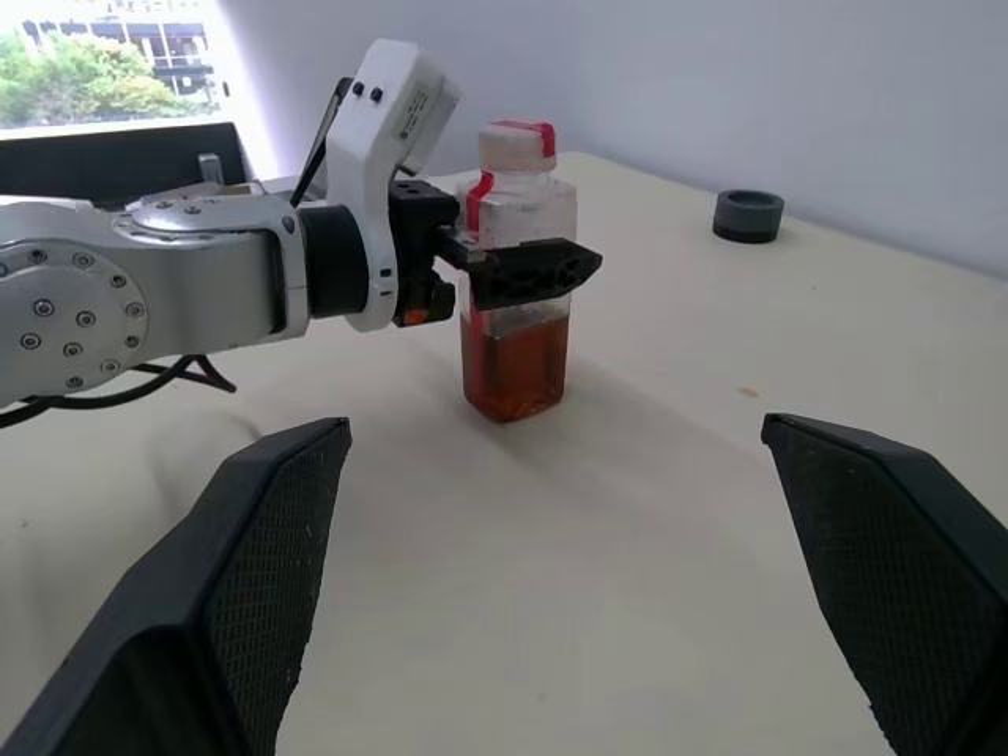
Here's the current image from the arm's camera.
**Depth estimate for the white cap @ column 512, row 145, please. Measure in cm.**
28.3cm

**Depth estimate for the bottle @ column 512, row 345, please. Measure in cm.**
33.3cm

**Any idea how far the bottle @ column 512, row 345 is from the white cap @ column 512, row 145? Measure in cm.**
10.2cm

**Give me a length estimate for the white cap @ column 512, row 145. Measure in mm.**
35mm

